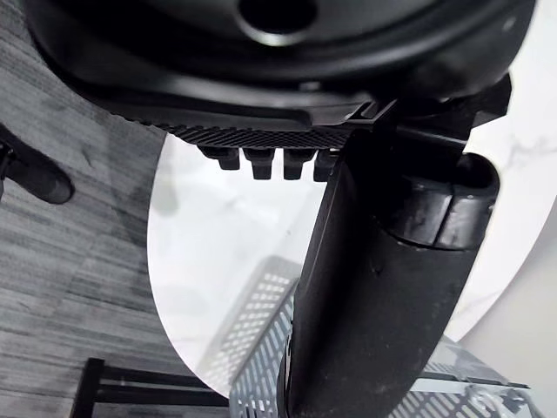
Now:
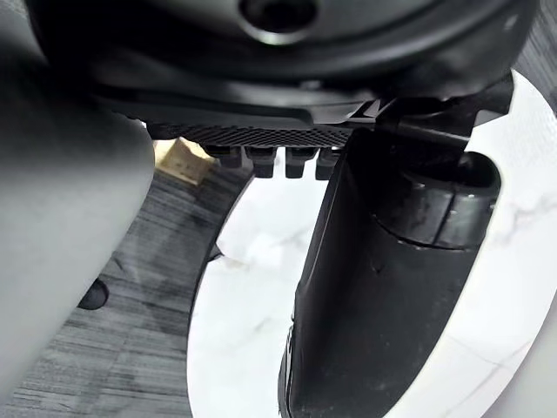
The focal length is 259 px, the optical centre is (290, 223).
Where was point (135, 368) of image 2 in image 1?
[101, 277]
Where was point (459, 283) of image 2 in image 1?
on the gripper
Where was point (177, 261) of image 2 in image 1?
[153, 169]
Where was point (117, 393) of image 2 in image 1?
[81, 299]
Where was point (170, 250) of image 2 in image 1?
[146, 155]
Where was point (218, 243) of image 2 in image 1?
hidden
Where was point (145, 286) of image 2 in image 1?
[116, 190]
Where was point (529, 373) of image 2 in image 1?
[492, 320]
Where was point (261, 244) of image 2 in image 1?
hidden
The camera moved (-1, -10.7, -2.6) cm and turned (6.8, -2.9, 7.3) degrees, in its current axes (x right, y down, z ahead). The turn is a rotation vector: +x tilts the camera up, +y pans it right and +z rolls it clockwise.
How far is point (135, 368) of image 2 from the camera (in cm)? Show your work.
Match in image 1: (101, 277)
Lens distortion: small
Without the rotation = (101, 277) rotated by (-6.8, 2.9, -7.3) degrees = (124, 331)
Parallax in y = 331 - 368 = -37 px
Pixels from centre = 331 - 223 = 108 px
Depth = (focal length · move down - pixels from centre · move ahead) / parallax = (259 · (-10.7) - 108 · (-2.6)) / (-37) = (-2771.3 - (-280.8)) / (-37) = -2490.5 / (-37) = 67.3 cm
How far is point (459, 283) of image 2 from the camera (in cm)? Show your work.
Match in image 1: it moves with the camera, so can't triangulate
Depth ≈ 5.0 cm
